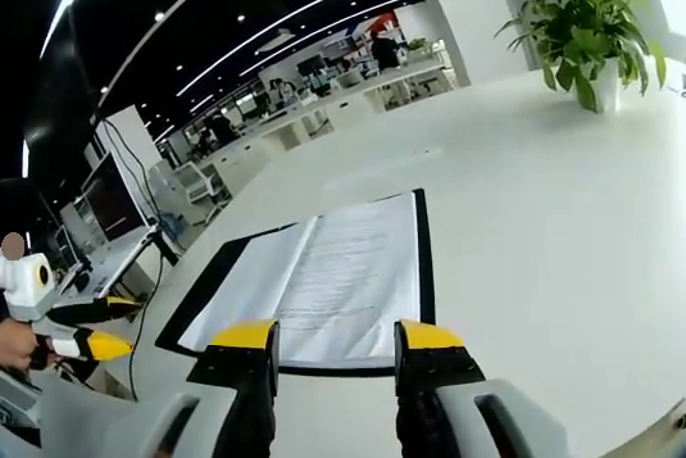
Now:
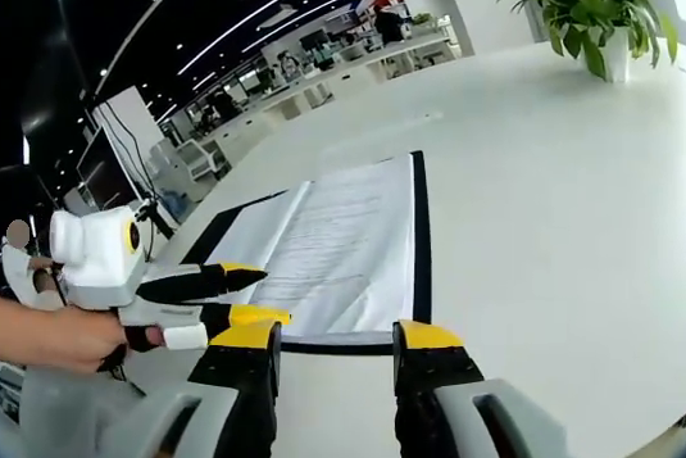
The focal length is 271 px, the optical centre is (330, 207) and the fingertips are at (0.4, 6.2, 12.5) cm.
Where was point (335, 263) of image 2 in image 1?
[348, 296]
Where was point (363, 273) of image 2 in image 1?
[375, 305]
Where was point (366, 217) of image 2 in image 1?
[373, 253]
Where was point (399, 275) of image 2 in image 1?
[408, 305]
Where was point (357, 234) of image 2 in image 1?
[366, 269]
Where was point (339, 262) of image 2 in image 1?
[351, 295]
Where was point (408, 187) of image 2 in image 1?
[411, 226]
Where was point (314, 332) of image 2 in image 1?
[332, 358]
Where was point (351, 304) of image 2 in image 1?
[366, 333]
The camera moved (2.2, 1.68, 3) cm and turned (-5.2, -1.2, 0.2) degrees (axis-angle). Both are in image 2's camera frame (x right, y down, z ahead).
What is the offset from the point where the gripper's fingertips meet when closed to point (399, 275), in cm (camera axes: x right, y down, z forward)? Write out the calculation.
Same point in image 1: (408, 305)
Lens distortion: too large to triangulate
Depth ≈ 22.5 cm
Right of the camera ≈ 6.0 cm
Down from the camera ≈ 5.9 cm
From the fingertips = (right, down, depth) − fingertips = (6.0, 5.9, 22.5) − (0.4, 6.2, 12.5) = (5.6, -0.3, 10.0) cm
If I closed now, would that point be between the fingertips? no
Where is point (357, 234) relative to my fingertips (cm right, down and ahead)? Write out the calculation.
Same point in image 1: (366, 269)
Lens distortion: too large to triangulate
Depth ≈ 30.3 cm
Right of the camera = (x − centre x) × depth ÷ focal length = (357 − 330) × 30.3 ÷ 271 = 3.0 cm
Down from the camera = (y − centre y) × depth ÷ focal length = (234 − 207) × 30.3 ÷ 271 = 3.0 cm
From the fingertips = (right, down, depth) − fingertips = (3.0, 3.0, 30.3) − (0.4, 6.2, 12.5) = (2.6, -3.2, 17.8) cm
If I closed now, would that point be between the fingertips? no
